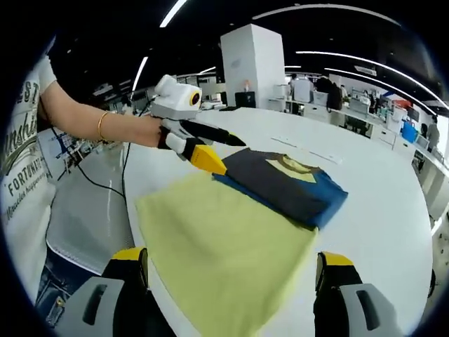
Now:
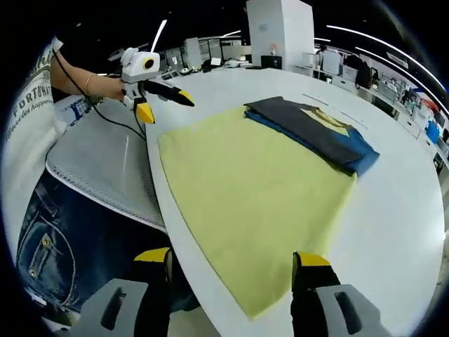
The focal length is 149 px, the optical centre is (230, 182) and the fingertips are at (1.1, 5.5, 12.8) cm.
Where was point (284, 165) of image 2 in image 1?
[246, 232]
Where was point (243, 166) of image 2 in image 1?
[209, 236]
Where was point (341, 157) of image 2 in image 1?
[303, 213]
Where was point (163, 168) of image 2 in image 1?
[143, 237]
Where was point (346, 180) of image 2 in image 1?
[307, 235]
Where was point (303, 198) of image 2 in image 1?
[262, 263]
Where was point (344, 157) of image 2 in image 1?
[307, 213]
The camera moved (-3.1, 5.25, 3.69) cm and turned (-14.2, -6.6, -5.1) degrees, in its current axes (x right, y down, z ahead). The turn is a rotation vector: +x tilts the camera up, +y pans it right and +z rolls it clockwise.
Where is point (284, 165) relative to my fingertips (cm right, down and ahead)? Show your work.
In image 1: (246, 232)
Lens distortion: too large to triangulate
Estimated depth ≈ 21.4 cm
Right of the camera ≈ 8.2 cm
Down from the camera ≈ -2.6 cm
From the fingertips = (right, down, depth) − fingertips = (8.2, -2.6, 21.4) − (1.1, 5.5, 12.8) = (7.1, -8.1, 8.6) cm
Would closing now pinch that exact spot? no
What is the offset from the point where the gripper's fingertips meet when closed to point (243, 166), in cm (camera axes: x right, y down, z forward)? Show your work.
In image 1: (209, 236)
Lens distortion: too large to triangulate
Estimated depth ≈ 21.9 cm
Right of the camera = (x − centre x) × depth / focal length = (243 − 230) × 21.9 / 149 = 1.9 cm
Down from the camera = (y − centre y) × depth / focal length = (166 − 182) × 21.9 / 149 = -2.4 cm
From the fingertips = (right, down, depth) − fingertips = (1.9, -2.4, 21.9) − (1.1, 5.5, 12.8) = (0.8, -7.9, 9.1) cm
Would closing now pinch that exact spot? no
